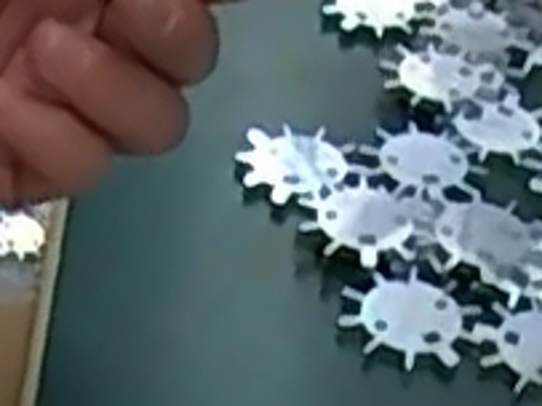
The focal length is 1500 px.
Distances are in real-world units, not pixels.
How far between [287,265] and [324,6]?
0.148m

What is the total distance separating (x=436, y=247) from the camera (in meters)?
0.451

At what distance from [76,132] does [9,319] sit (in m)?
0.396

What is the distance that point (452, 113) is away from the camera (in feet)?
1.697

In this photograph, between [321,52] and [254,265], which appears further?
[321,52]

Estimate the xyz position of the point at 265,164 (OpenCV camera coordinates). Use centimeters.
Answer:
(-0.2, -1.2, 48.4)

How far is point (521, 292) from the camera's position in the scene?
0.443 m

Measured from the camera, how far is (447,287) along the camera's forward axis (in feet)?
1.453

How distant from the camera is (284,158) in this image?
1.593 ft

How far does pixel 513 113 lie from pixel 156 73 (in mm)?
197

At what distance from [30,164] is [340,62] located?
22.0cm

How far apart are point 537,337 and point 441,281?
0.033m

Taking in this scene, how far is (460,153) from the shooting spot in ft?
1.637

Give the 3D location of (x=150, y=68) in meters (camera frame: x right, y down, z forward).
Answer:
(-0.028, -0.032, 0.355)

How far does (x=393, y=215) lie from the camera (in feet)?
1.530

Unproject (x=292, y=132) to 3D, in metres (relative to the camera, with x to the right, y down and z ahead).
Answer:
(0.007, -0.023, 0.498)

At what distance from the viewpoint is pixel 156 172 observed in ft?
1.628

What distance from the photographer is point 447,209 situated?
1.542 feet

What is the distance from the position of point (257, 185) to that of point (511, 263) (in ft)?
0.278

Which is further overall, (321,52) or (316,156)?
(321,52)
